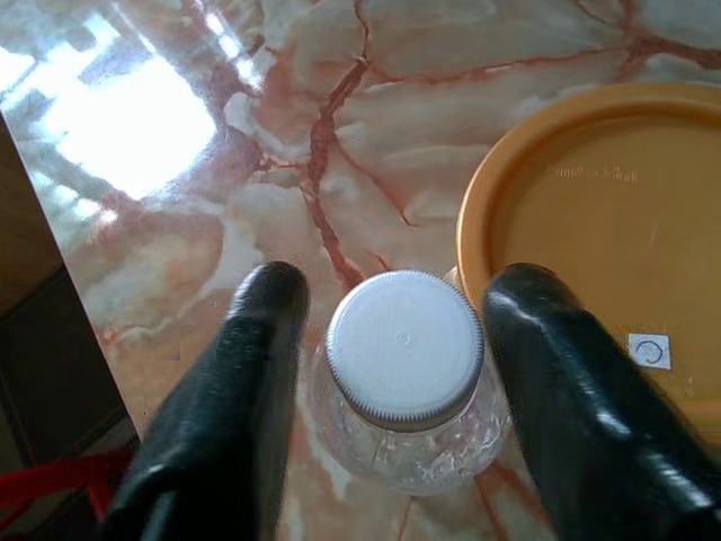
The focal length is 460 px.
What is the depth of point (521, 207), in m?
0.16
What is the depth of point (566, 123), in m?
0.17
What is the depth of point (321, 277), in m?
0.23
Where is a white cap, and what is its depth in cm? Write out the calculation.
Location: (403, 338)
Opposite edges: (371, 278), (443, 422)
Apparent size = sqrt((443 - 371)^2 + (422 - 278)^2) = 161 px
Physical size ≈ 3.2 cm
Distance = focal length * physical size / apparent size = 460 * 3.2 / 161 = 9.1 cm
